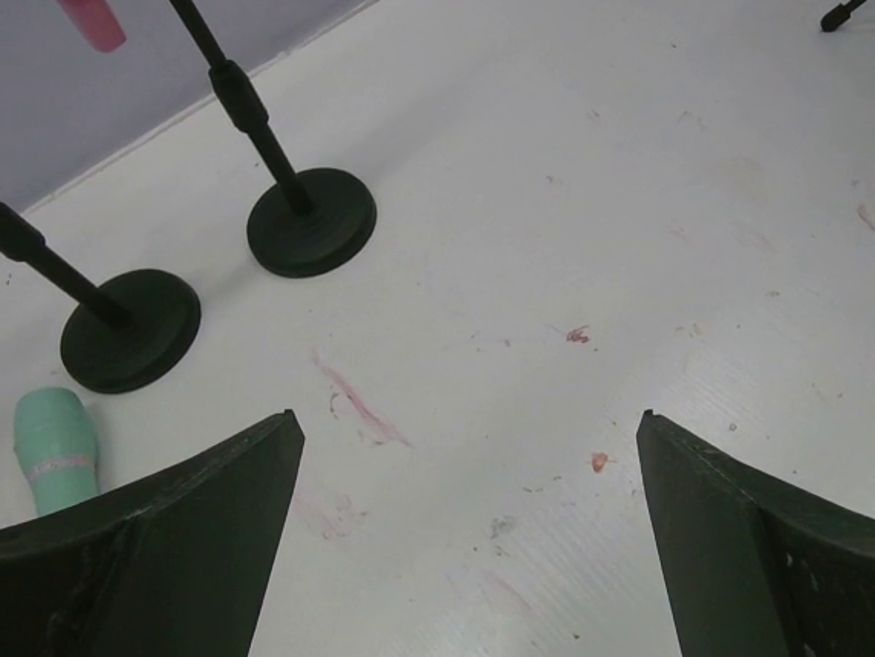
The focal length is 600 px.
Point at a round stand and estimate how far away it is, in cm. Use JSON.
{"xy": [113, 362], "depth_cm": 45.0}
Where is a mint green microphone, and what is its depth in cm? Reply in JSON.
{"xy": [55, 443], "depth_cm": 39.5}
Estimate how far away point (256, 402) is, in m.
0.432
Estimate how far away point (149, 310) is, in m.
0.469
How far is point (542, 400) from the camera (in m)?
0.401
